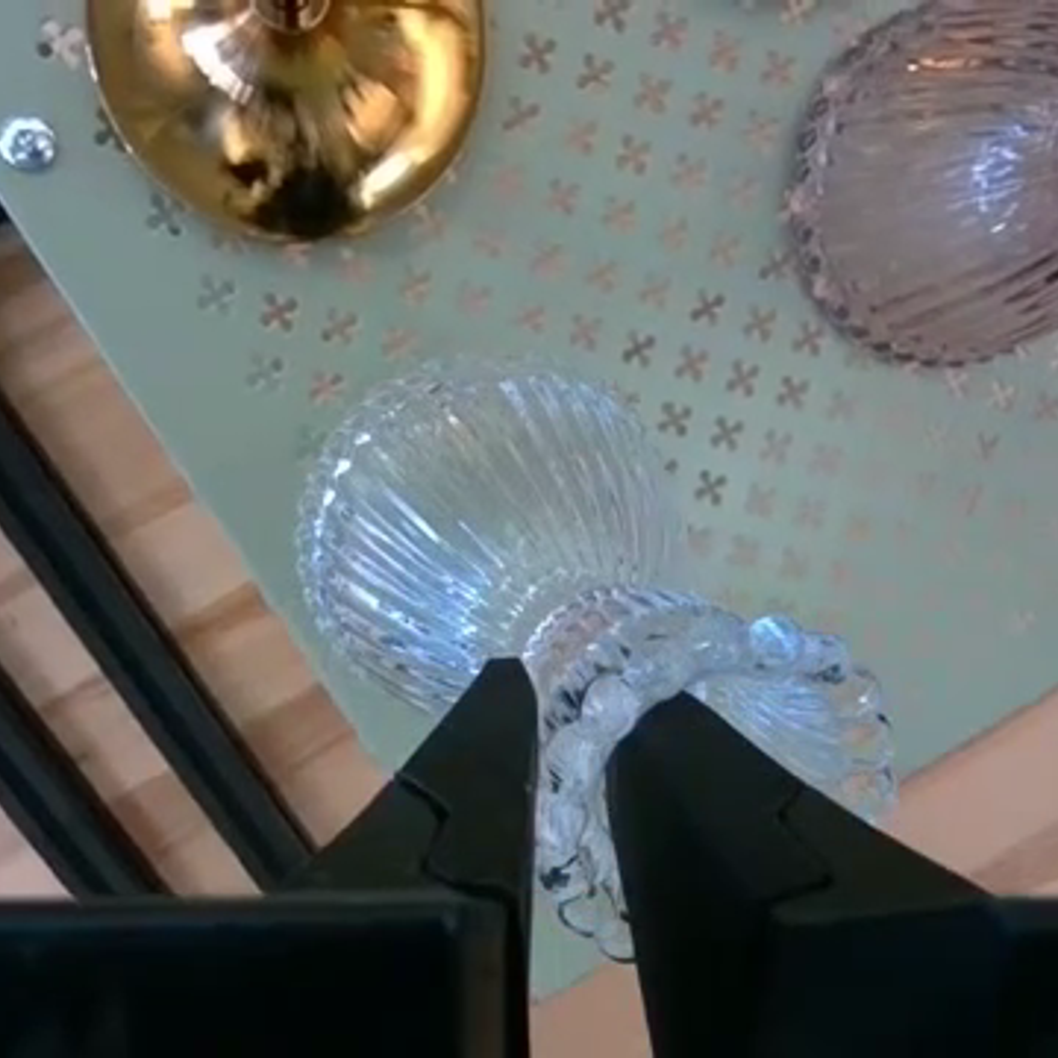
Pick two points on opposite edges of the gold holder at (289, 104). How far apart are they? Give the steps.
True span ≈ 6.0 cm
Edge pixels: (110, 120), (471, 120)
Span in pixels = 471 - 110 = 361 px
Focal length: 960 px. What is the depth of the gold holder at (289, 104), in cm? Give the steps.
Depth = focal length × true span / span in pixels = 960 × 6.0 / 361 = 16.0 cm
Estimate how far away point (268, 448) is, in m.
0.176
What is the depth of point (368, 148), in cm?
16.0
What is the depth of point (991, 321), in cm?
17.0
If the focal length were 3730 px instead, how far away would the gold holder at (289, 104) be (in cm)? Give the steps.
Depth = focal length × true span / span in pixels = 3730 × 6.0 / 361 = 62.0 cm
